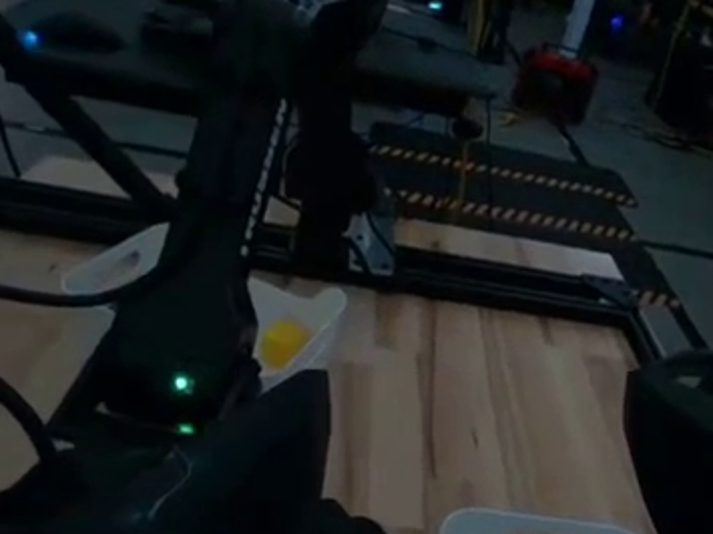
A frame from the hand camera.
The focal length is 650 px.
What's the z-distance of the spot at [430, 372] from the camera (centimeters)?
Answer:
61.7 cm
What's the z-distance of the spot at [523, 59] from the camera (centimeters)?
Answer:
418.5 cm
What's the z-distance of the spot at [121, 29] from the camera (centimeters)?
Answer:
108.3 cm
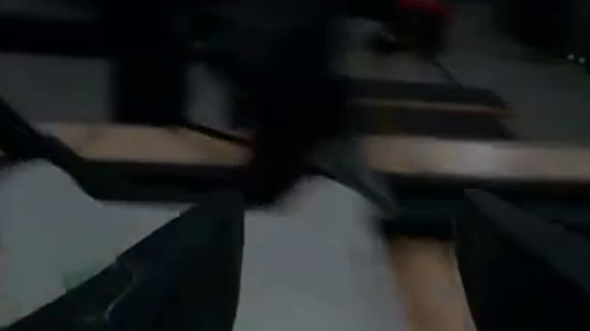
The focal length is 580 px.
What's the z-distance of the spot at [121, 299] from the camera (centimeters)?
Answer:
6.6 cm
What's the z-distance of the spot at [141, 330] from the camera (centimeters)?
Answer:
6.1 cm
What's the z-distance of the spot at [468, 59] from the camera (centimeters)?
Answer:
386.9 cm
